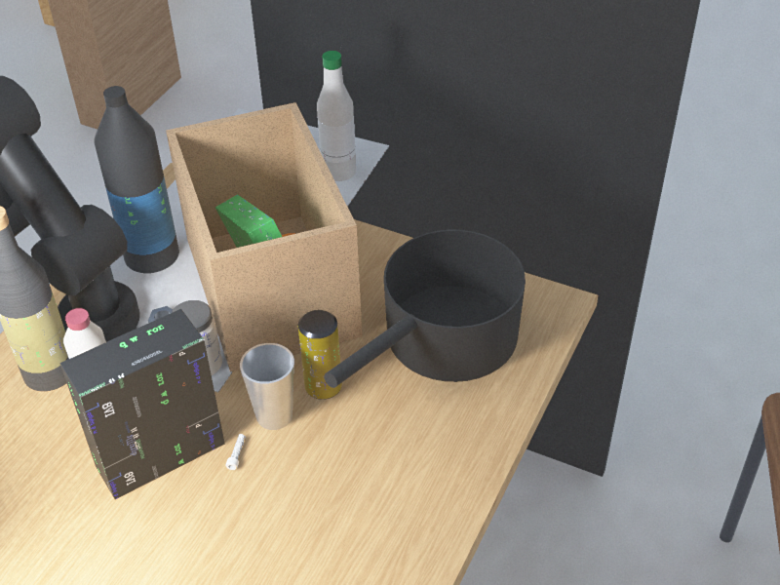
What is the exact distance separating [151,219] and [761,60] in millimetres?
2657

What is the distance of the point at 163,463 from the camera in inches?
57.01

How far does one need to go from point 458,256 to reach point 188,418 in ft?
1.590

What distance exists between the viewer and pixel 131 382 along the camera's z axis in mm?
1323

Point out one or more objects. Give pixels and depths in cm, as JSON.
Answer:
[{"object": "bottle", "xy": [336, 120], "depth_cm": 179.9}]

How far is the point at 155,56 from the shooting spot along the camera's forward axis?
11.450 feet

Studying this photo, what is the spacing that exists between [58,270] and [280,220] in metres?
0.409

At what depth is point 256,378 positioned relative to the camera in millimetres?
1504

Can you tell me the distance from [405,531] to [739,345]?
1.639 m

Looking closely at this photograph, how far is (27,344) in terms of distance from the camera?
4.924 ft

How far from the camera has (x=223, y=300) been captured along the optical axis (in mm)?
1488

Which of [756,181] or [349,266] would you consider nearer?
[349,266]

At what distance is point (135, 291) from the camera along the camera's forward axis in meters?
1.708

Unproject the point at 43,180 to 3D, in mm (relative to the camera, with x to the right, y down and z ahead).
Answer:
(-468, -151, 1489)

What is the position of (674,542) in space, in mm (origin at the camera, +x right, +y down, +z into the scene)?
(613, 539, 2379)

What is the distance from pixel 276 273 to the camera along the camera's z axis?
1487mm

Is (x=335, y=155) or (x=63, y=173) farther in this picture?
(x=63, y=173)

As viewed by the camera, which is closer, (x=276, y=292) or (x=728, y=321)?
(x=276, y=292)
